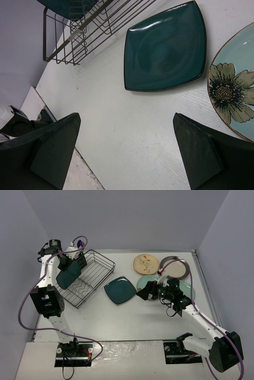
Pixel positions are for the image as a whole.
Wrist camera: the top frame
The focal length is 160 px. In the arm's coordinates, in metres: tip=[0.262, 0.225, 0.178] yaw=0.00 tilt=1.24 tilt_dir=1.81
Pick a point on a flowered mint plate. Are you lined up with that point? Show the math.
Flowered mint plate: pixel (234, 91)
Where the gripper would land, going straight down: (182, 129)
Offset right in the picture ≈ 0.090 m
Offset up in the picture ≈ 0.054 m
Picture right, in the arm's axes = (cos(yaw), sin(yaw)) = (cos(0.00), sin(0.00)) = (1.000, 0.000)
Picture up, in the arm's axes = (-sin(yaw), cos(yaw)) = (0.000, 1.000)
Move = offset right × picture right + offset up × picture up = 0.090 × (1.000, 0.000) + 0.054 × (0.000, 1.000) = (0.090, 0.054) m
Goal = tip + move = (0.262, 0.225) + (0.090, 0.054) = (0.352, 0.279) m
Distance to move = √(0.090² + 0.054²) = 0.105 m
Lined up (within 0.02 m)? 0.105 ≥ 0.02, so no
